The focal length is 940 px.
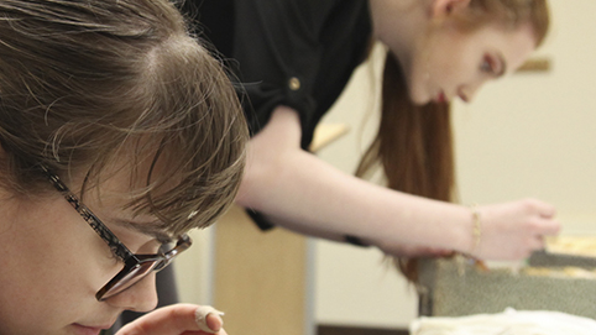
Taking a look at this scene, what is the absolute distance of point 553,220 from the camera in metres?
1.42

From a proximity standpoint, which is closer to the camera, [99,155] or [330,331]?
[99,155]

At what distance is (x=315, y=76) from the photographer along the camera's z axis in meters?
1.31

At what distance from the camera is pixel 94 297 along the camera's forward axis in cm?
67

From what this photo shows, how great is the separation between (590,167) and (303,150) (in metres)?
4.39

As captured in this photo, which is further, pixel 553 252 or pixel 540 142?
pixel 540 142

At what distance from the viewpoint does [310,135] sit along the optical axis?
134cm

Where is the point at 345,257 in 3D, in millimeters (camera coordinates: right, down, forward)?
(274, 541, 5668)

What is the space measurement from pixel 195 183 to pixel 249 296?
10.4 feet

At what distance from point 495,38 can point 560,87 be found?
13.5 feet

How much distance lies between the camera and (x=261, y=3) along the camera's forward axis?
126 centimetres

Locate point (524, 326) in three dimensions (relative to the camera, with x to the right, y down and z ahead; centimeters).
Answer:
(27, 19, 116)

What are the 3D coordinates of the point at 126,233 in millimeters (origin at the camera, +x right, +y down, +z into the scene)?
(-124, 47, 667)

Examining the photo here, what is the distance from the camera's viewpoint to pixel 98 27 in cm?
64

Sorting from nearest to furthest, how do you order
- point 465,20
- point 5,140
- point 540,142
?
point 5,140 < point 465,20 < point 540,142

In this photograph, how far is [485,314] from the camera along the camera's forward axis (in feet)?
4.53

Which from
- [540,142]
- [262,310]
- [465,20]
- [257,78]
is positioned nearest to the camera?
[257,78]

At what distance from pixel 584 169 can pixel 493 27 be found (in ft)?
13.6

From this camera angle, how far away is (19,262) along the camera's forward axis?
659 mm

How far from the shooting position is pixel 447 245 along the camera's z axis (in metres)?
1.35

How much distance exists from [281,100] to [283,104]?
12 mm

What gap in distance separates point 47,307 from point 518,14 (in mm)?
1043
